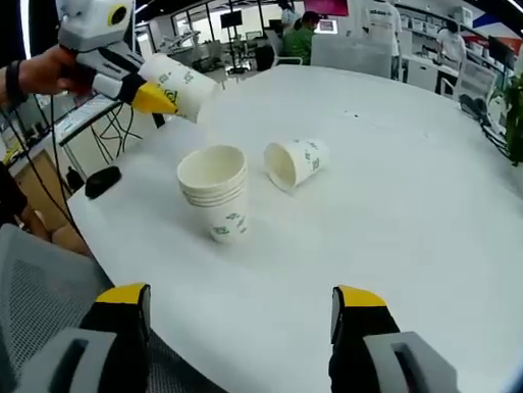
I need the width of the lone cup.
A. 12.6 cm B. 6.4 cm
Answer: B. 6.4 cm
How long is the lone cup please?
A. 10.3 cm B. 28.3 cm C. 46.9 cm D. 17.0 cm
Answer: A. 10.3 cm
Tell me the distance between the camera and the lone cup.
A. 12.1 cm B. 18.8 cm C. 29.2 cm D. 45.3 cm
Answer: C. 29.2 cm
Tell me how far it is between the lone cup at (296, 160) and the white worktop at (402, 228).
A. 75.1 cm B. 151.5 cm C. 18.4 cm D. 37.2 cm
Answer: C. 18.4 cm
